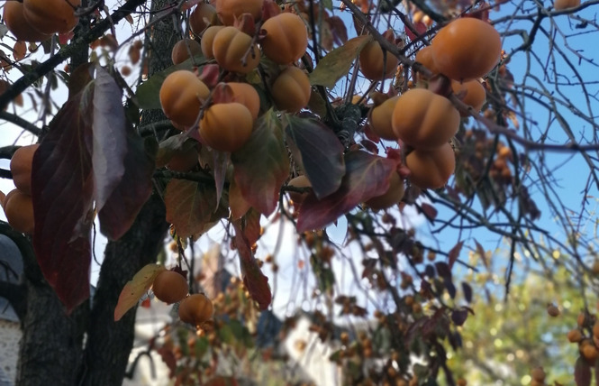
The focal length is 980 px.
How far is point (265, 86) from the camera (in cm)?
69.4
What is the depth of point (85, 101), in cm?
65.6
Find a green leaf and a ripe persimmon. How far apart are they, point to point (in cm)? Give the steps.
Green leaf: at (262, 164), depth ≈ 63.6 cm
Ripe persimmon: at (467, 49), depth ≈ 64.3 cm
Offset across the image ≈ 15.4 cm
Depth offset = 64.3 − 63.6 = 0.7 cm
Straight-line distance = √(offset across the image² + depth offset²) = √(15.4² + 0.7²) = 15.4 cm
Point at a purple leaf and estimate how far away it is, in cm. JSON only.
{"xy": [66, 201], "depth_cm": 63.2}
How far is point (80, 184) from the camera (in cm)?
63.3
